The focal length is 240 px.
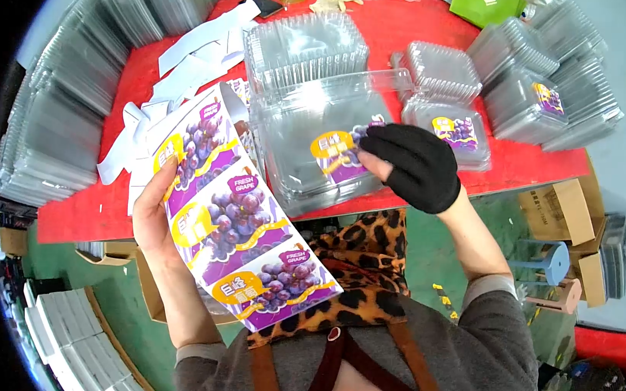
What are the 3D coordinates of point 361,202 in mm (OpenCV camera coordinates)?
(95, 14, 455)

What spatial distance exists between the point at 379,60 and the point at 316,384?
66.5 centimetres

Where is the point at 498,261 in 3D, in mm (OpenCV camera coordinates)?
(301, 110, 287)

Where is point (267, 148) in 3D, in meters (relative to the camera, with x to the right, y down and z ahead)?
(-0.067, -0.068, 0.332)

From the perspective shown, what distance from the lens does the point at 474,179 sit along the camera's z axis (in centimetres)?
45.0

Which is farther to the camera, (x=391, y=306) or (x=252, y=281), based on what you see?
(x=391, y=306)

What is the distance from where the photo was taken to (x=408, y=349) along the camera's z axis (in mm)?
187

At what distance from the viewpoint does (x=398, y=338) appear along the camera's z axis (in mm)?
208

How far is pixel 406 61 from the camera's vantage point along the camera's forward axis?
438 mm

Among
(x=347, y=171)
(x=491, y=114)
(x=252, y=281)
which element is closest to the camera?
(x=252, y=281)

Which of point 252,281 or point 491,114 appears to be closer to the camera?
point 252,281

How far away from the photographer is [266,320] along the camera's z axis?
20.9 centimetres

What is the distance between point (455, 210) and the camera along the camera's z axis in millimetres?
280

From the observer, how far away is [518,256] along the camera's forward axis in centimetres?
129.0

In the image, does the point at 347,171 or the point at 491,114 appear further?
the point at 491,114

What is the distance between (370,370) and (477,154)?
0.46 m

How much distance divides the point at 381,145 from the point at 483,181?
387mm

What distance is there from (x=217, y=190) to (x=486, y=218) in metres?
1.78

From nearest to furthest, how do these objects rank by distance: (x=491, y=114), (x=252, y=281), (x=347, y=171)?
(x=252, y=281) → (x=347, y=171) → (x=491, y=114)

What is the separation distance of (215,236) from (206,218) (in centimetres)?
1.6

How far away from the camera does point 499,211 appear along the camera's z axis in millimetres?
1417

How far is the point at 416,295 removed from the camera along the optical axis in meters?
1.34

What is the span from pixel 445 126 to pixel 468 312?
35.9 centimetres
